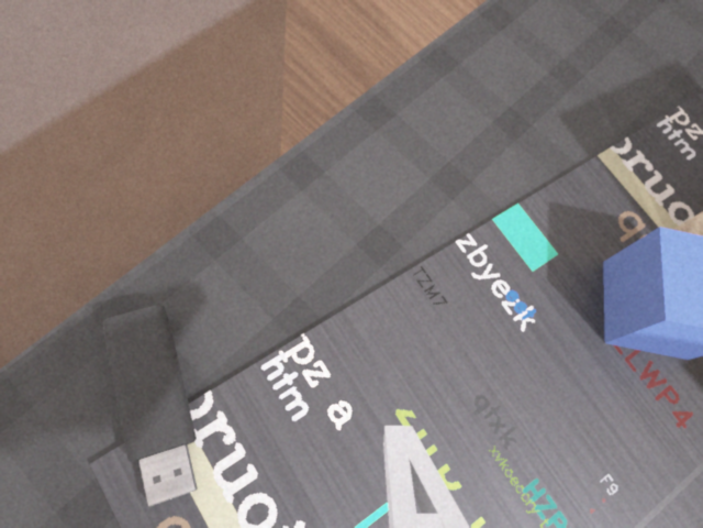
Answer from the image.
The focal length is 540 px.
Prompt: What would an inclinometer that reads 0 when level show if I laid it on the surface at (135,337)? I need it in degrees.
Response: 0

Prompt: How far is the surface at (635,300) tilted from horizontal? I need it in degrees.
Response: 90

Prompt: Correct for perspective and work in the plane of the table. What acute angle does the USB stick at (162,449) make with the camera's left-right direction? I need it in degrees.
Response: 71

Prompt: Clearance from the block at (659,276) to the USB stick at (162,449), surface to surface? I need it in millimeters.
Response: 131

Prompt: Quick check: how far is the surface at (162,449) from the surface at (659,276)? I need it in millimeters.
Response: 146

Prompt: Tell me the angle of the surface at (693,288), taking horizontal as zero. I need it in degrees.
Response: 0

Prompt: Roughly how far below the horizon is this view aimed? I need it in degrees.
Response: 68

